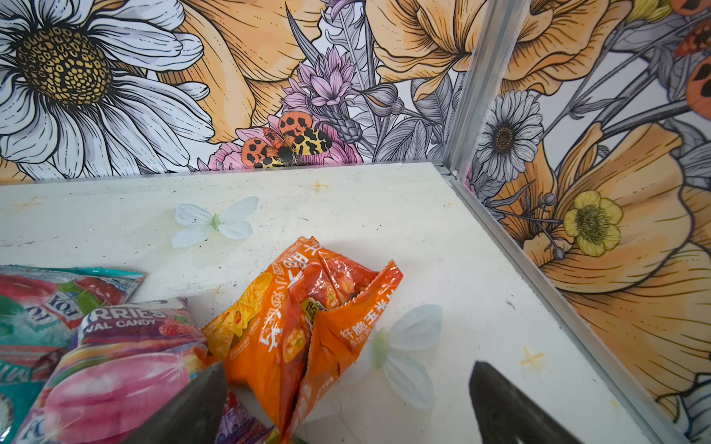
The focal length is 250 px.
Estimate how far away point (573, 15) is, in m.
0.270
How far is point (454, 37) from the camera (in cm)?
36.2
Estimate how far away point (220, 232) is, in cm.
29.7
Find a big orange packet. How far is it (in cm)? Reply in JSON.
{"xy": [287, 339], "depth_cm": 13.4}
